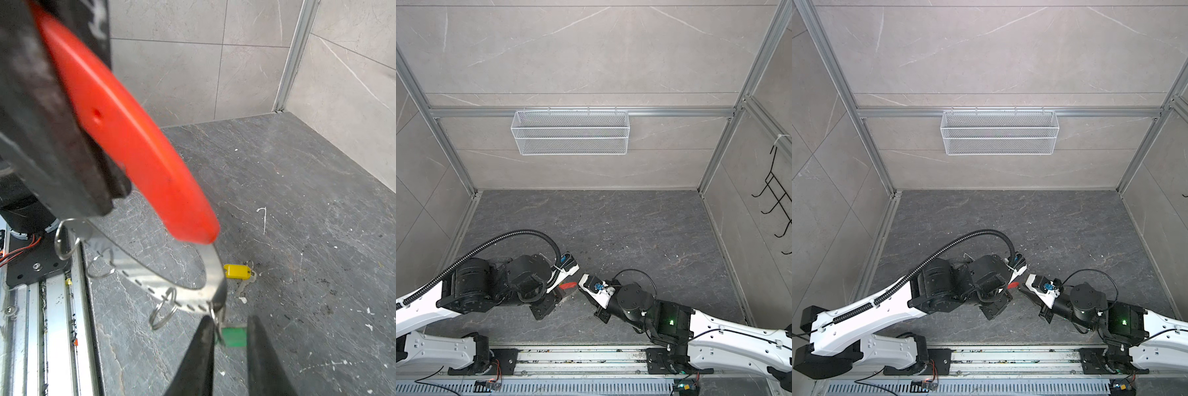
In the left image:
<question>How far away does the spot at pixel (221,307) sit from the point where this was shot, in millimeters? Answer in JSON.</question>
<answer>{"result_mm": 101}</answer>
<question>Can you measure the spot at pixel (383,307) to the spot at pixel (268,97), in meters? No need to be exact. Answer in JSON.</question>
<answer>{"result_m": 0.73}</answer>
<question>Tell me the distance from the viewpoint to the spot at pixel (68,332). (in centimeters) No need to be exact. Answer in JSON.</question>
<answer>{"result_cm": 31}</answer>
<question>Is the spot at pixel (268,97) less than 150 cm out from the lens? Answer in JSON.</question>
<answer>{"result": true}</answer>
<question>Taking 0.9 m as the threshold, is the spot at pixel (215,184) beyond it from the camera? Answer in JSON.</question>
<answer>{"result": false}</answer>
